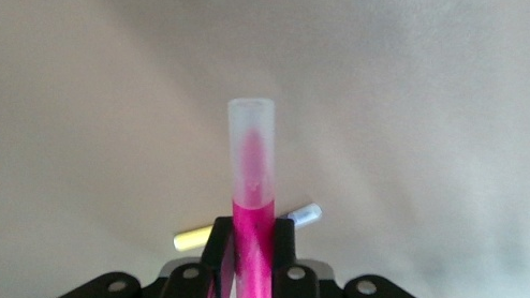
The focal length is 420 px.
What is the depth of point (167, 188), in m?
0.43
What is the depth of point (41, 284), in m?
0.66
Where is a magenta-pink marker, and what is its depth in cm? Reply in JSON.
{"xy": [251, 115], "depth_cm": 14.0}
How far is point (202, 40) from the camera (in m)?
0.29
